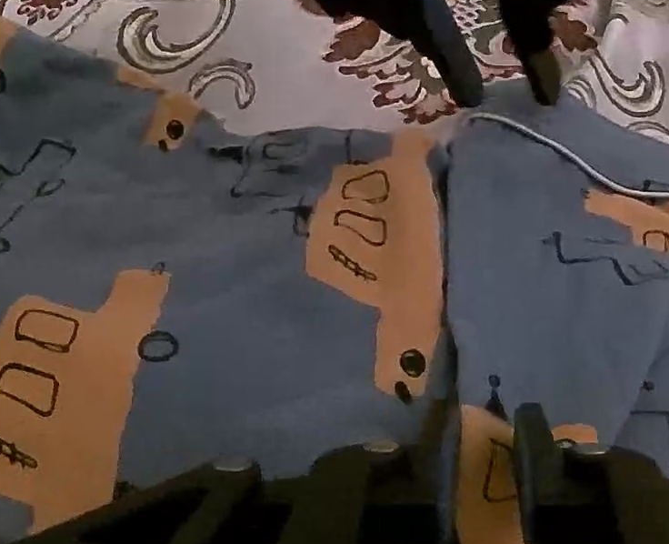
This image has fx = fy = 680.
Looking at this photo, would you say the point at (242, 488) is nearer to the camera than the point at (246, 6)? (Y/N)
Y
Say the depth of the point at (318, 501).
approx. 82 mm
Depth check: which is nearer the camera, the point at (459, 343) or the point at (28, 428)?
the point at (28, 428)
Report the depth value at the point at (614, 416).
approx. 170 mm
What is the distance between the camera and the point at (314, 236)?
approx. 199 mm
